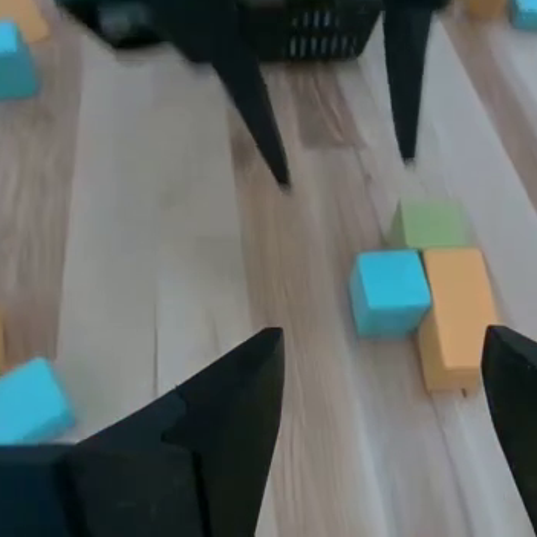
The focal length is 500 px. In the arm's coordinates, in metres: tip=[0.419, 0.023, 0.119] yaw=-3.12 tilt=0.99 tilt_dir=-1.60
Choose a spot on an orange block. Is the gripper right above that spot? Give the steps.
Orange block: at (462, 314)
Where the gripper would land: (343, 481)
Gap right in the image ≈ 0.051 m
Gap up in the image ≈ 0.064 m
Image right, in the arm's axes = (cos(yaw), sin(yaw)) = (cos(-3.12), sin(-3.12)) = (-1.000, -0.022)
Image up, in the arm's axes = (-sin(yaw), cos(yaw)) = (0.022, -1.000)
Move = gap right × image right + gap up × image up = 0.051 × (-1.000, -0.022) + 0.064 × (0.022, -1.000) = (-0.050, -0.065) m
New position = tip + move = (0.419, 0.023) + (-0.050, -0.065) = (0.369, -0.042) m
Length of the move = √((-0.050)² + (-0.065)²) = 0.082 m
Lined up (within 0.02 m)? 0.082 ≥ 0.02, so no
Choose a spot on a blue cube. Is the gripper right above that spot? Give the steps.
Blue cube: at (387, 282)
Where the gripper would land: (343, 481)
Gap right in the image ≈ 0.018 m
Gap up in the image ≈ 0.078 m
Image right, in the arm's axes = (cos(yaw), sin(yaw)) = (cos(-3.12), sin(-3.12)) = (-1.000, -0.022)
Image up, in the arm's axes = (-sin(yaw), cos(yaw)) = (0.022, -1.000)
Move = gap right × image right + gap up × image up = 0.018 × (-1.000, -0.022) + 0.078 × (0.022, -1.000) = (-0.016, -0.078) m
New position = tip + move = (0.419, 0.023) + (-0.016, -0.078) = (0.403, -0.055) m
Length of the move = √((-0.016)² + (-0.078)²) = 0.080 m
Lined up (within 0.02 m)? 0.080 ≥ 0.02, so no
